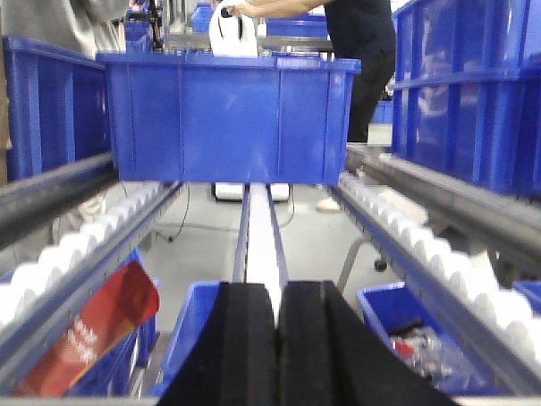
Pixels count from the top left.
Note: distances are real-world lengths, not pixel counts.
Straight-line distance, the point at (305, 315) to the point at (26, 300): 24.8 centimeters.
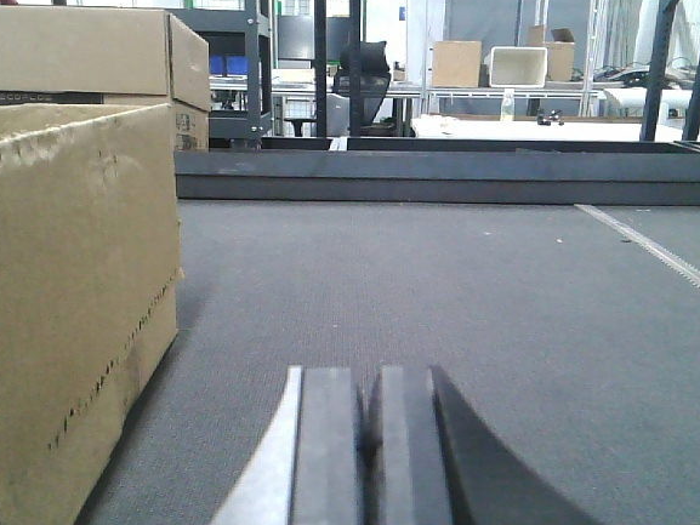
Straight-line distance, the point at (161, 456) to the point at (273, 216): 55.6 centimeters.
